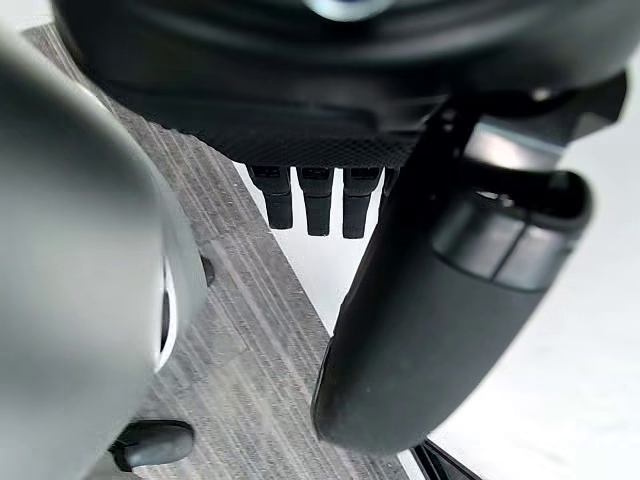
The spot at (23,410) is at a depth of 8.8 cm.
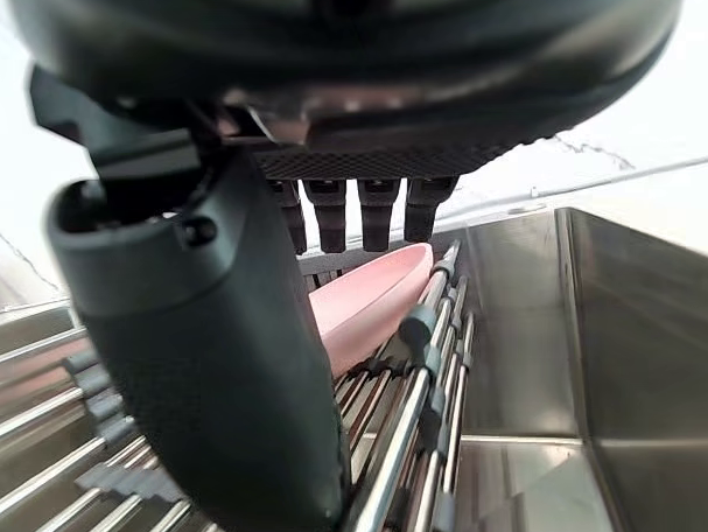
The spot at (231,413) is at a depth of 5.5 cm.
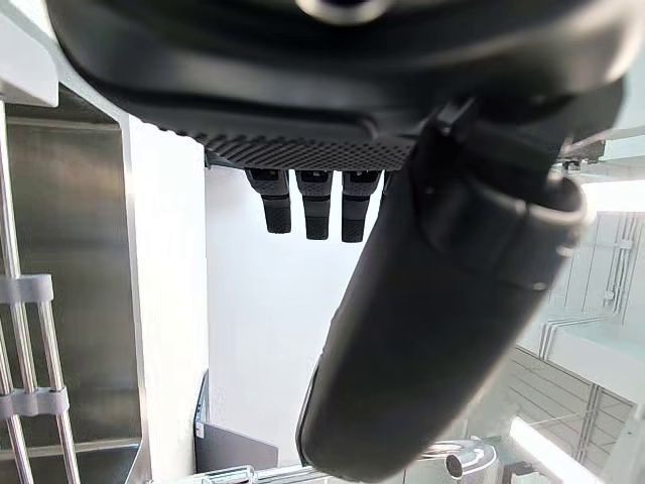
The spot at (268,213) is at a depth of 16.0 cm.
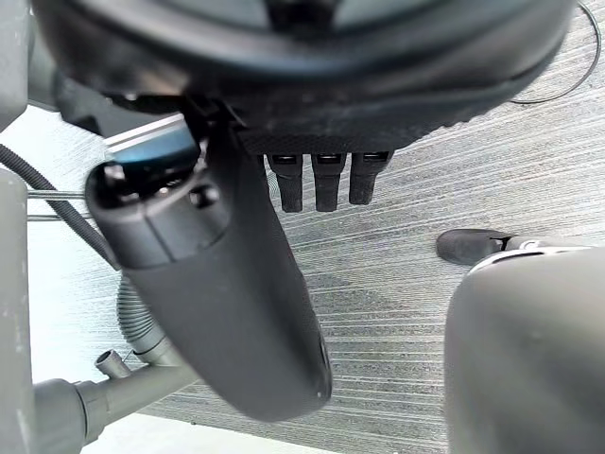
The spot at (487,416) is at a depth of 9.1 cm.
